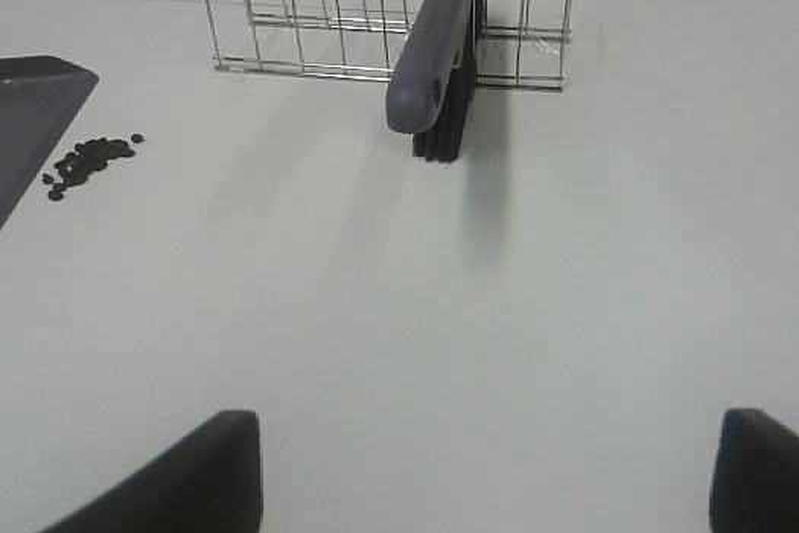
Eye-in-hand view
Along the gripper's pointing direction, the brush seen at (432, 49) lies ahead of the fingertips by 36 cm.
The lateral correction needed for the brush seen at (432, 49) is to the left.
